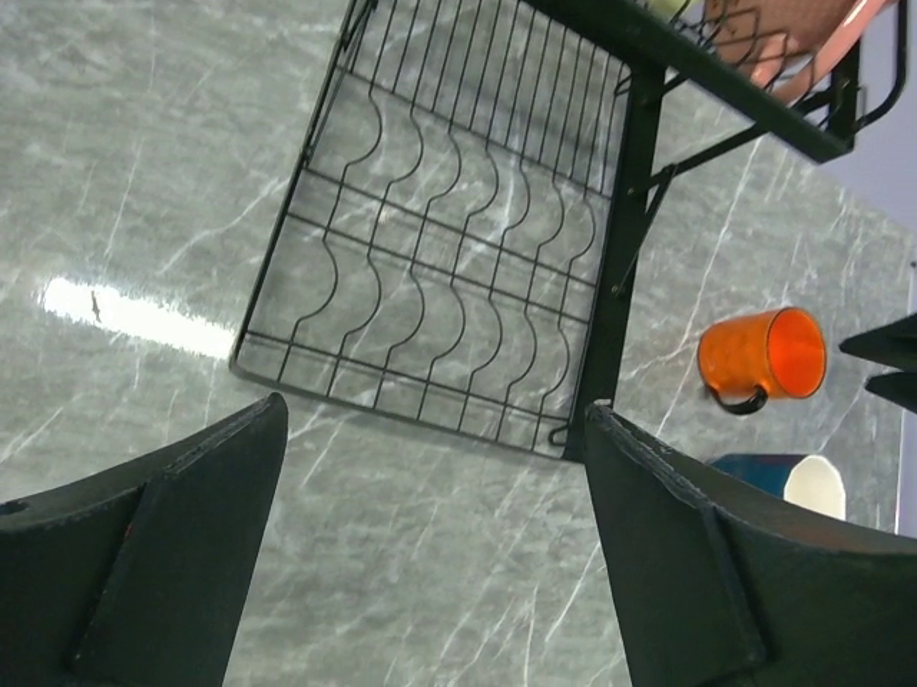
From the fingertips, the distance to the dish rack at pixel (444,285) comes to 333 mm.
